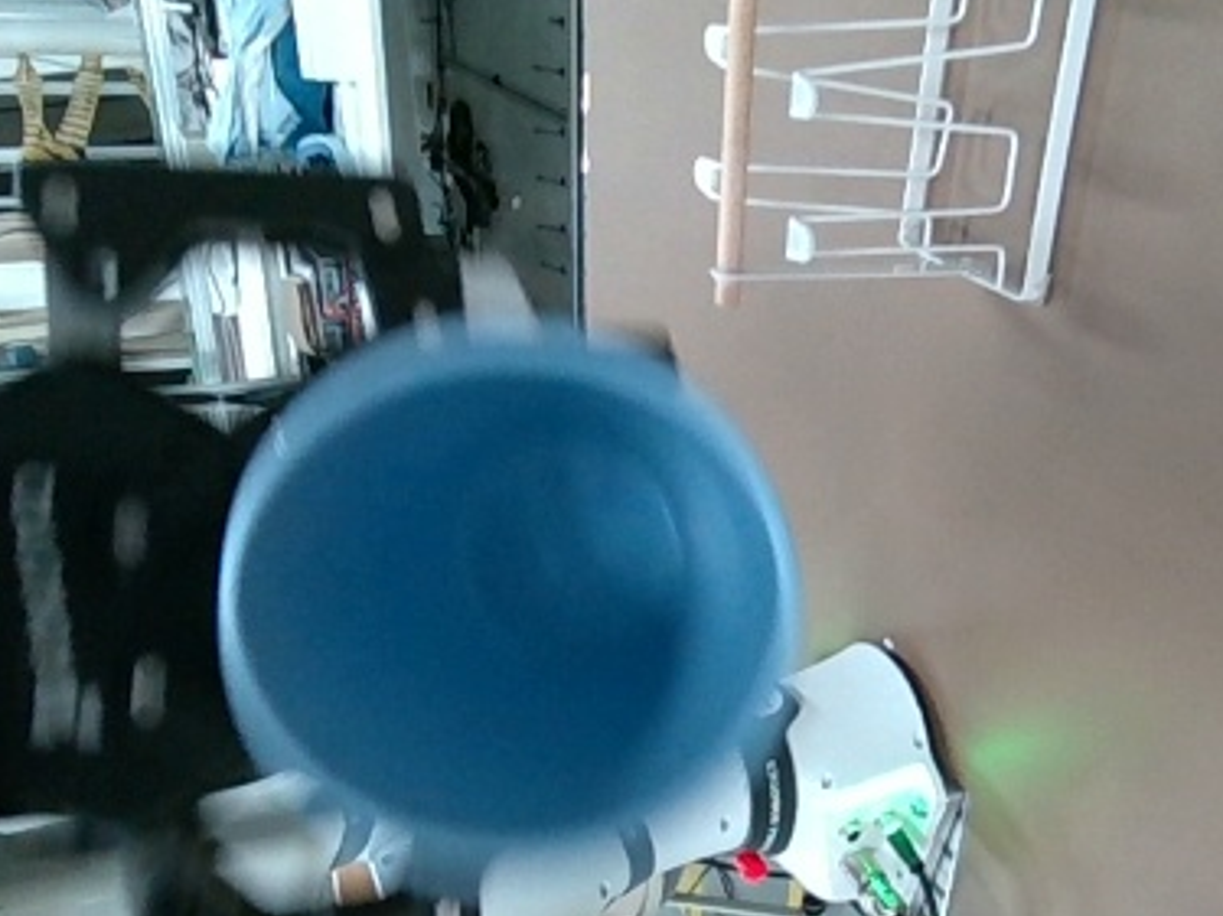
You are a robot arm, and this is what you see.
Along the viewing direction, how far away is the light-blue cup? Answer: 19.0 cm
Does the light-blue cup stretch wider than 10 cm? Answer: no
